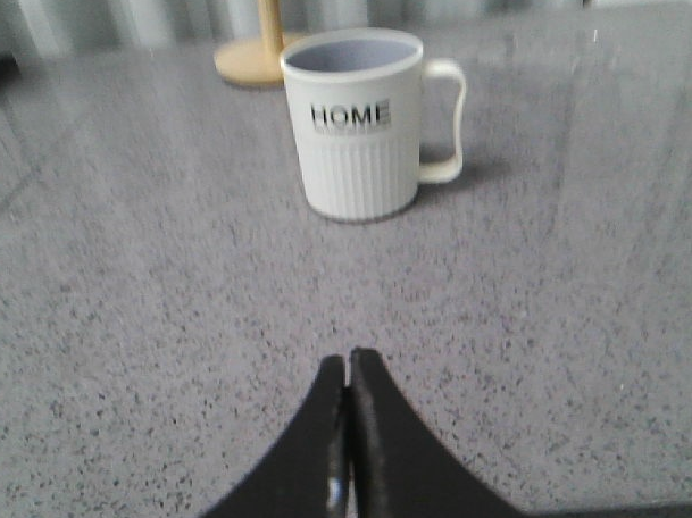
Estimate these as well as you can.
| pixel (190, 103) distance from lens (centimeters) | 53.0 |
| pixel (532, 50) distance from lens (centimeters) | 57.6 |
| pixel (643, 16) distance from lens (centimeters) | 64.1 |
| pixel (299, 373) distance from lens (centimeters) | 25.9 |
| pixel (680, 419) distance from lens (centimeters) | 22.8 |
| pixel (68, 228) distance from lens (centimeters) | 37.0 |
